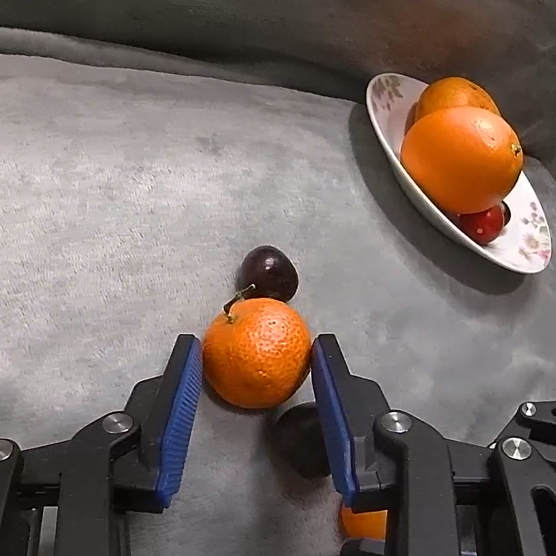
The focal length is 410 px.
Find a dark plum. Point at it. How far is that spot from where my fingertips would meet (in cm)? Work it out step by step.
Where the fingertips would meet: pixel (256, 347), depth ~ 13.1 cm
Dark plum: pixel (267, 273), depth ~ 14.9 cm
Forward = object depth - fingertip depth = 14.9 - 13.1 = 1.8 cm
Right of the fingertips ~ 0.4 cm
Down from the fingertips ~ -2.3 cm
Total distance = sqrt(forward**2 + right**2 + down**2) = sqrt(1.8**2 + 0.4**2 + (-2.3)**2) = 2.9 cm
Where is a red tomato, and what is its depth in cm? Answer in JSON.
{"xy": [483, 222], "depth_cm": 23.0}
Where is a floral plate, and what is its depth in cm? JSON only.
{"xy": [387, 110], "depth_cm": 26.2}
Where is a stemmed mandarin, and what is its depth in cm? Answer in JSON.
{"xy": [257, 354], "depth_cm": 11.5}
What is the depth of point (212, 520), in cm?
10.5
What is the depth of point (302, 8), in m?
0.20
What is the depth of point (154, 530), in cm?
9.7
